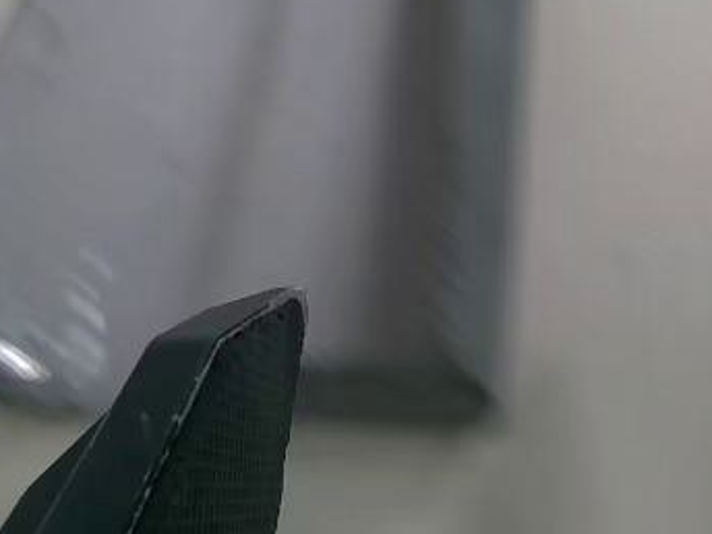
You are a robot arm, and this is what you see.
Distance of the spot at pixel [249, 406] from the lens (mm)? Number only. 84
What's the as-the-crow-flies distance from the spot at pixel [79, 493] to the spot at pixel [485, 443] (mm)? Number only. 96
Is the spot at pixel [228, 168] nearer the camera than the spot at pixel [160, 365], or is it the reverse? spot at pixel [160, 365]
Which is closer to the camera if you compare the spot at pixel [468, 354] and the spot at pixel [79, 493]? spot at pixel [79, 493]
